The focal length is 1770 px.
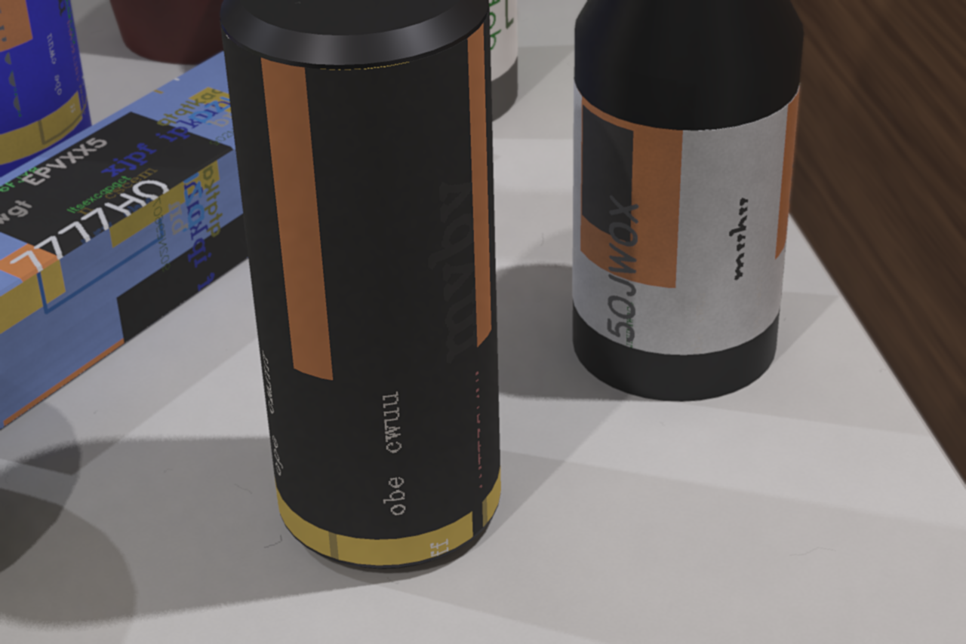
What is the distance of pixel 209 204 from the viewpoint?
0.491 metres

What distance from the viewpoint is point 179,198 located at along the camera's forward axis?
47.9cm

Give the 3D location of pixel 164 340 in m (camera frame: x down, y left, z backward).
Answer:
(0.005, 0.087, -0.481)

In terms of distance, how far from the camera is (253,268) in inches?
14.65

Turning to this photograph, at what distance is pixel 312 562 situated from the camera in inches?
16.02

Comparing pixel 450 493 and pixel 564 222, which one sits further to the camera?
pixel 564 222

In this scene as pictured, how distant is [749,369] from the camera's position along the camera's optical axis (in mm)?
455

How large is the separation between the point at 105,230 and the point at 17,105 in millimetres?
64

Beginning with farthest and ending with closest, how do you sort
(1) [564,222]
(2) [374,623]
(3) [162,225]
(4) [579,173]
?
(1) [564,222]
(3) [162,225]
(4) [579,173]
(2) [374,623]

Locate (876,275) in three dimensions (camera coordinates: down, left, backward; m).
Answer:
(-0.025, -0.215, -0.968)

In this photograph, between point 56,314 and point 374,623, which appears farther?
point 56,314

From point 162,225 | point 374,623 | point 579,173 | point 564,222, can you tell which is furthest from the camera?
point 564,222

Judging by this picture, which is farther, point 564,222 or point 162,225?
point 564,222

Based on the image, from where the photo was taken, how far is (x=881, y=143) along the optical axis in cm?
93.5

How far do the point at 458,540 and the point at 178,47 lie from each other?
274 millimetres

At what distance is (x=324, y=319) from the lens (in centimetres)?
36.2

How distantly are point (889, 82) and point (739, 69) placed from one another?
1.769 feet

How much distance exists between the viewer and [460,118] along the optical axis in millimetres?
344

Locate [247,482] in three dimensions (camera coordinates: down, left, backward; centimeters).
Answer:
(3.9, 5.7, -43.1)

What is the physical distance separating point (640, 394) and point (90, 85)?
0.826 ft

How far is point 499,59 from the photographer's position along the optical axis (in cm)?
56.8

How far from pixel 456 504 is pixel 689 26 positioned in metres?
0.120

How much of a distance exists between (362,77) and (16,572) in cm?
15.5
